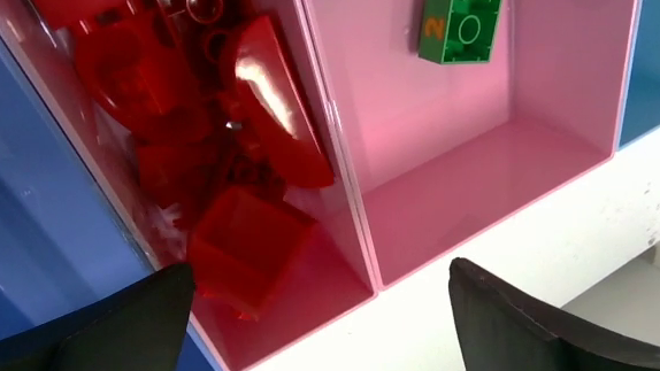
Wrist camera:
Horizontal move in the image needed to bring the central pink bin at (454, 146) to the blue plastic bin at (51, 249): left.
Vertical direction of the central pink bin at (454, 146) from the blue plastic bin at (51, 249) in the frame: up
